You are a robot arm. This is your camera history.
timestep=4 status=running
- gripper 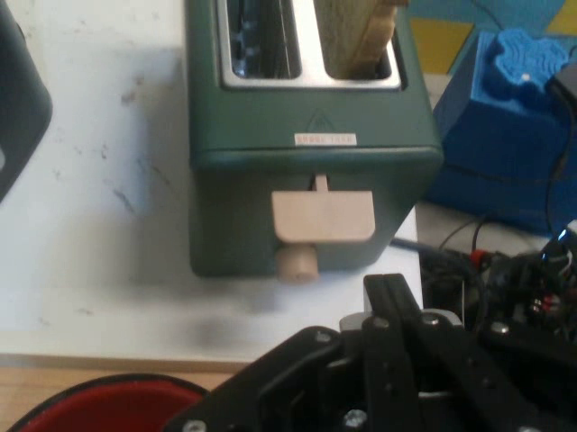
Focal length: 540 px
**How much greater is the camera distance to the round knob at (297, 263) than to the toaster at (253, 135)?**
77 mm

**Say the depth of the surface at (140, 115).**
436 mm

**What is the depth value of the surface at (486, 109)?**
831 mm

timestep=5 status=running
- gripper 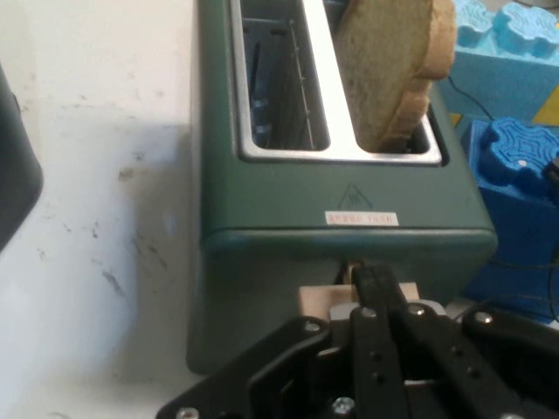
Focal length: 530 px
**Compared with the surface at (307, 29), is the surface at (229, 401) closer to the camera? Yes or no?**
yes

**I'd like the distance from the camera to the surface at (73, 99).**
436 mm

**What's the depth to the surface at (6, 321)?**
320 mm

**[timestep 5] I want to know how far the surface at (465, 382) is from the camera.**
104 mm

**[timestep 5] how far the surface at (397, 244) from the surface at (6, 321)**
242 mm

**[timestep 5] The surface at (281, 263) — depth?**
213 mm

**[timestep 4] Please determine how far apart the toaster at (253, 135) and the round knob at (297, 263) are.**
105 mm

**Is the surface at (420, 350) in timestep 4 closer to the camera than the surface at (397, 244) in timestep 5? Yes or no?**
yes

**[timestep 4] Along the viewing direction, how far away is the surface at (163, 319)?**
366 mm

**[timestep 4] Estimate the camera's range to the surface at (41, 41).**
454 mm

